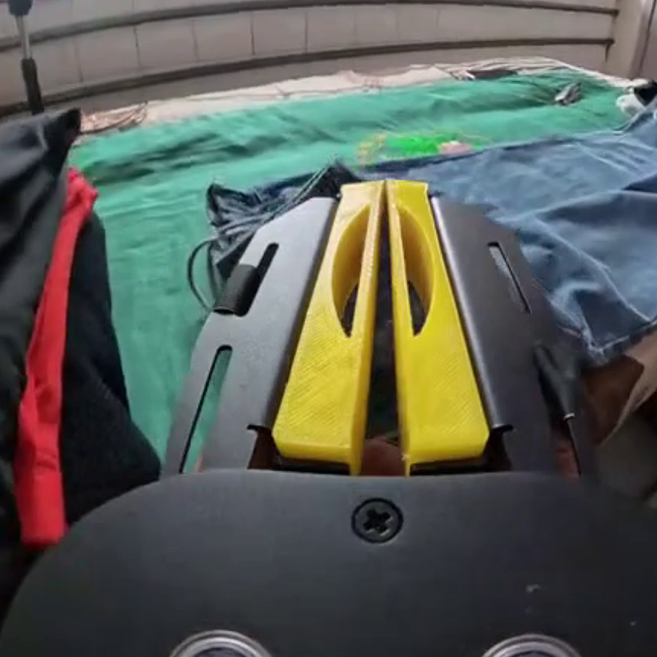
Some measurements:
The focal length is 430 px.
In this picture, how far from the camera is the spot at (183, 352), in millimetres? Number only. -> 479
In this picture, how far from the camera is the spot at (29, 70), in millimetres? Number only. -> 1056
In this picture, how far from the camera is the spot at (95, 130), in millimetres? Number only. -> 862
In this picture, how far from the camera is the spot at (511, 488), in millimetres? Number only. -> 57
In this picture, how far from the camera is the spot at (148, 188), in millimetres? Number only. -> 707
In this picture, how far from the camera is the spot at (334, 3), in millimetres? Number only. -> 1518
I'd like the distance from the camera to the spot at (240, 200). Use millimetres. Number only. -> 636
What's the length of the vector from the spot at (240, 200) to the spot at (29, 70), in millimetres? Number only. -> 1121
